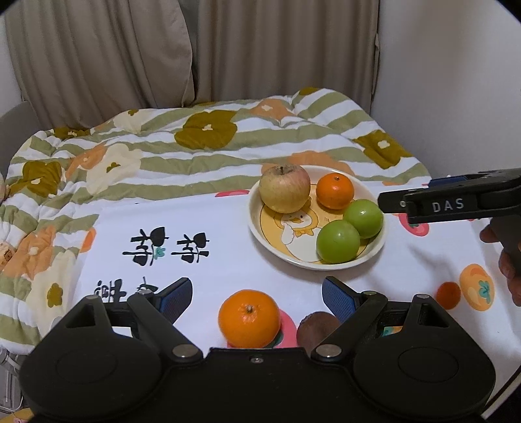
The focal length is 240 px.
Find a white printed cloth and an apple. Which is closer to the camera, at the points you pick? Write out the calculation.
White printed cloth: pixel (212, 227), depth ≈ 34.8 cm
Apple: pixel (284, 188), depth ≈ 31.0 cm
Comparison: 31.0 < 34.8
Closer: apple
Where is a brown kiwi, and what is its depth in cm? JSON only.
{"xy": [314, 328], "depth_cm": 21.2}
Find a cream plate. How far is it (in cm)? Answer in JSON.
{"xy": [298, 245], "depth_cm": 31.5}
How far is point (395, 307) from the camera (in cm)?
8.7
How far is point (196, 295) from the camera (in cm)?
27.5
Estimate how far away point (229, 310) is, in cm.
21.8
